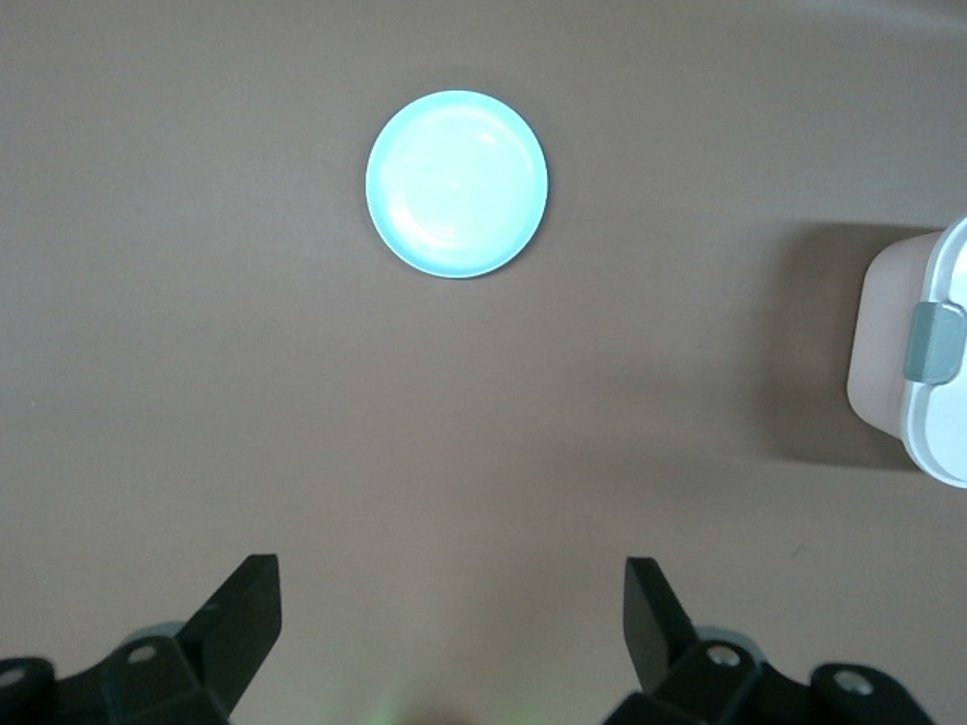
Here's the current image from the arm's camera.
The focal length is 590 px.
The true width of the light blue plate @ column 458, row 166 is 18.5 cm.
